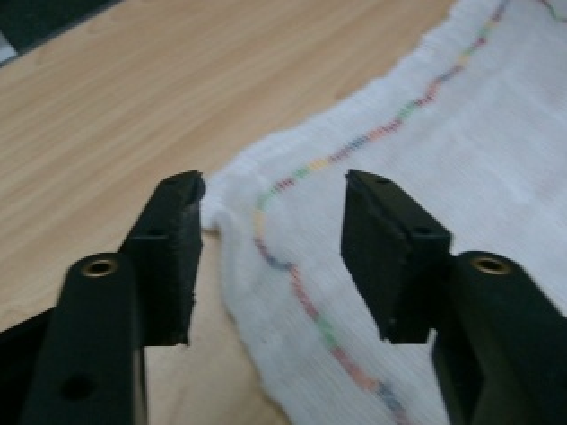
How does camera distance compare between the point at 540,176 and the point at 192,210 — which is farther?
the point at 540,176

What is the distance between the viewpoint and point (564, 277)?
166 millimetres

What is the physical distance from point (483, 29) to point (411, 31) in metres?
0.04

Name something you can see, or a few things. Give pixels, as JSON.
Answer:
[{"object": "white cloth", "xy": [444, 221]}]

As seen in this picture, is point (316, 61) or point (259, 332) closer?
point (259, 332)

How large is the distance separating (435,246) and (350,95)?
162mm

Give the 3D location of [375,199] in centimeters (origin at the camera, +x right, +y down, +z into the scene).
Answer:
(2.1, -0.3, 9.2)

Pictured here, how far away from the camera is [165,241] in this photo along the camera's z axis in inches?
2.96

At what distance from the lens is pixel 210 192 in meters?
0.19

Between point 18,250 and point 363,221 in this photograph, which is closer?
point 363,221

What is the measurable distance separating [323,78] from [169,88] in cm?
9.2

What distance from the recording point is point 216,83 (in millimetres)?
231

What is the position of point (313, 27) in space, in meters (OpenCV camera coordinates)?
(0.019, -0.120, 0.256)

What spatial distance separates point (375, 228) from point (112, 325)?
58mm

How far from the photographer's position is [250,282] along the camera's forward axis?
0.542ft

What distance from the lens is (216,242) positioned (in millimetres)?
175

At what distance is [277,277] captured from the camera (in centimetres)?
16.7

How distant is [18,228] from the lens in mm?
180
